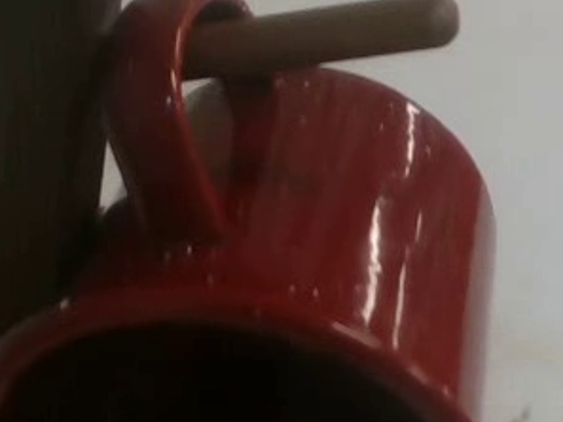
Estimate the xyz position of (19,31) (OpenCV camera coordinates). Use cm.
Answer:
(-4.3, -3.0, 19.7)

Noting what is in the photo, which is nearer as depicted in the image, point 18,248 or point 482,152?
point 18,248

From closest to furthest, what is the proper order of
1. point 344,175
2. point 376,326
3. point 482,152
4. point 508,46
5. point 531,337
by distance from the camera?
point 376,326
point 344,175
point 531,337
point 482,152
point 508,46

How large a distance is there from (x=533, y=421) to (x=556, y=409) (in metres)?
0.010

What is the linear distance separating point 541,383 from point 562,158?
113 millimetres

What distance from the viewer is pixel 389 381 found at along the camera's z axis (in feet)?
0.631

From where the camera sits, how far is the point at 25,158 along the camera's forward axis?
0.711 feet

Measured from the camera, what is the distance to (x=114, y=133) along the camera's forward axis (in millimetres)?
206

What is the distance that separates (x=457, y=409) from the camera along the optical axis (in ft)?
0.635

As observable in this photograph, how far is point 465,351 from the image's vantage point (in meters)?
0.210

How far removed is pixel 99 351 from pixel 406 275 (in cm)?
7.1

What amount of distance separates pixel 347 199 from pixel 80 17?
59 mm

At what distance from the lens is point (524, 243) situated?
40.4 cm

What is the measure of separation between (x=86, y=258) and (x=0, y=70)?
5.2cm

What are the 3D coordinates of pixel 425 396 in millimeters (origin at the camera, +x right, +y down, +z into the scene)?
(24, 32, 192)

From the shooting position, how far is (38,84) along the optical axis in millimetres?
205

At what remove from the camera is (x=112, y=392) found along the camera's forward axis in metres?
0.248

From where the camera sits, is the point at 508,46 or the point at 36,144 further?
the point at 508,46

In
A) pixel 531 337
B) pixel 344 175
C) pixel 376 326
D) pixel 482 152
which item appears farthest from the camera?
pixel 482 152

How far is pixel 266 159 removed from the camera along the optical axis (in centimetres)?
22.1

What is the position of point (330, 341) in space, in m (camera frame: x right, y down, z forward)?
(0.008, 0.022, 0.192)
